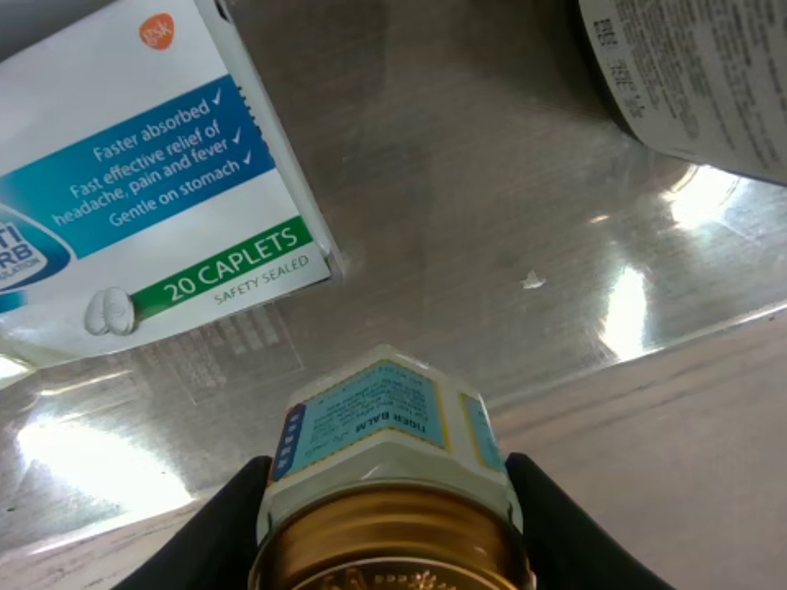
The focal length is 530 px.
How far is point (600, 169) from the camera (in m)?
0.126
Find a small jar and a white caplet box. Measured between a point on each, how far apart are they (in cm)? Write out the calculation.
Small jar: at (382, 430), depth ≈ 7.9 cm
White caplet box: at (118, 182), depth ≈ 7.5 cm
Gap across the image ≈ 5.2 cm
Depth gap = 7.9 − 7.5 = 0.4 cm
Total distance = √(gap across the image² + depth gap²) = √(5.2² + 0.4²) = 5.2 cm
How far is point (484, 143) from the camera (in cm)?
11.9
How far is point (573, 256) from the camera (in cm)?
13.5
